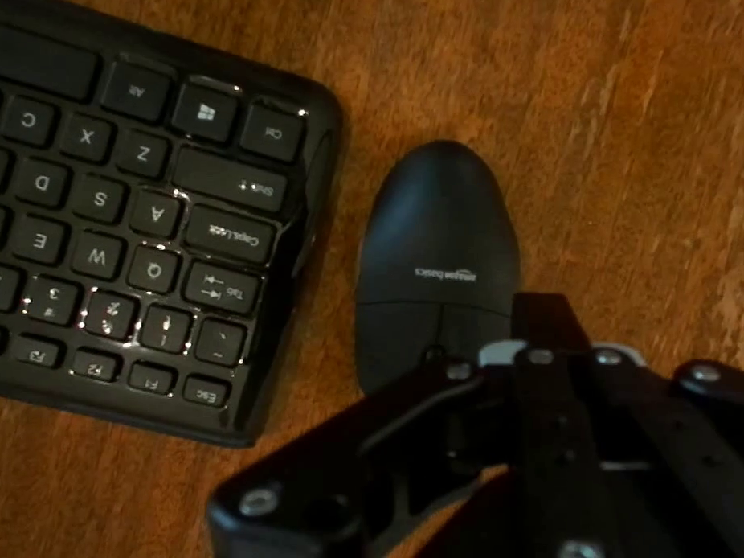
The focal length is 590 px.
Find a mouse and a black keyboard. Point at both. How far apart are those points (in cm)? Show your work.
Mouse: pixel (438, 259), depth ≈ 20.7 cm
Black keyboard: pixel (124, 153), depth ≈ 20.2 cm
Gap in the image plane ≈ 11.4 cm
Depth gap = 20.7 − 20.2 = 0.5 cm
Total distance = √(gap in the image plane² + depth gap²) = √(11.4² + 0.5²) = 11.4 cm
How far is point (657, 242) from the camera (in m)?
0.251
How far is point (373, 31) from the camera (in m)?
0.228
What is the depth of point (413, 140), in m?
0.234
